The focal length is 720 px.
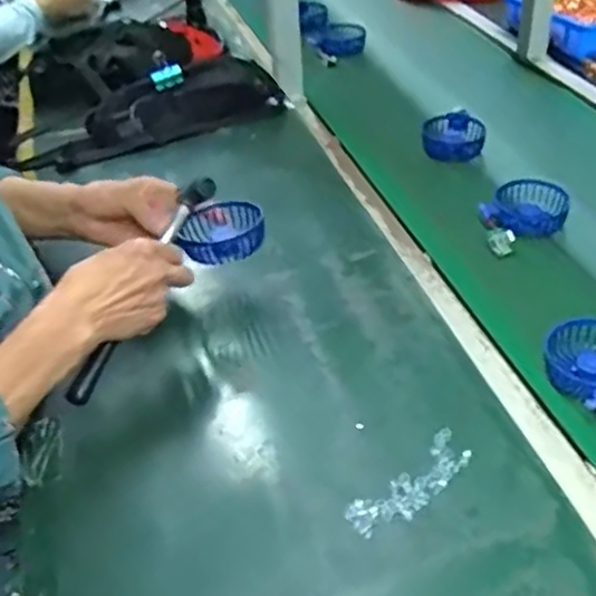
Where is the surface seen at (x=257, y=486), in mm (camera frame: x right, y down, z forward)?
(-33, 155, 583)

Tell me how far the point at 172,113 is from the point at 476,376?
60.2 cm

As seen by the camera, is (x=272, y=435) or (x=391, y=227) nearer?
(x=272, y=435)

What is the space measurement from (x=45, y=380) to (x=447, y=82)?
147.4cm

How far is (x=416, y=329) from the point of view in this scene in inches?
27.96

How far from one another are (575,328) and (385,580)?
31.1cm

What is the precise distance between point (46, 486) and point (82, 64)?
0.81 metres

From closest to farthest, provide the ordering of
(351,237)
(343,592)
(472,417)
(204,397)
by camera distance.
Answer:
(343,592), (472,417), (204,397), (351,237)

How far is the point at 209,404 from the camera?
678 mm

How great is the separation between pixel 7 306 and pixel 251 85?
2.012ft

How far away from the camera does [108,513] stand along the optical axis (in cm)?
58.4

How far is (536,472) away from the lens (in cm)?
55.9

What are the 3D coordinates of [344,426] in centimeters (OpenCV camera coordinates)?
(4.1, 11.3, 62.0)

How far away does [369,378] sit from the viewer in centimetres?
66.3

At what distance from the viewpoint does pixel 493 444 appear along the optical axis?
0.58 m

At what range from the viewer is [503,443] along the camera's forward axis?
58.3cm

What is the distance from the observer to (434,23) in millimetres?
1682

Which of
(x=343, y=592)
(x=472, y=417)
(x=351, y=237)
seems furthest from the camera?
(x=351, y=237)

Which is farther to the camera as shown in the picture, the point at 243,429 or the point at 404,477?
the point at 243,429

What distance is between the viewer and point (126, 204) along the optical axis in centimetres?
75.5

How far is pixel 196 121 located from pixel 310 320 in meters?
0.46

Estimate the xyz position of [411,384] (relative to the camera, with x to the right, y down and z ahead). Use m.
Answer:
(0.104, 0.080, 0.648)

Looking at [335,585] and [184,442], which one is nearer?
[335,585]
